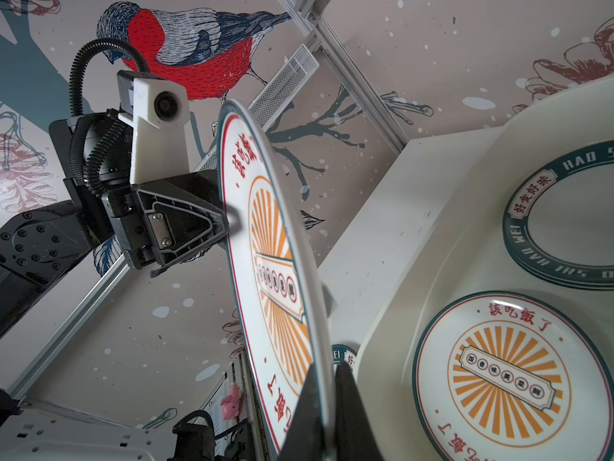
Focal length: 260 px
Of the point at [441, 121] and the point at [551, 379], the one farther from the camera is the point at [441, 121].
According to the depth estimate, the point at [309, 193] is 729 millimeters from the camera.
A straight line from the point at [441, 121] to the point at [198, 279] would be 707 millimeters long.
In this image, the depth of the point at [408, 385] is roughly 320 millimeters.
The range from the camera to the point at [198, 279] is 682 millimeters.
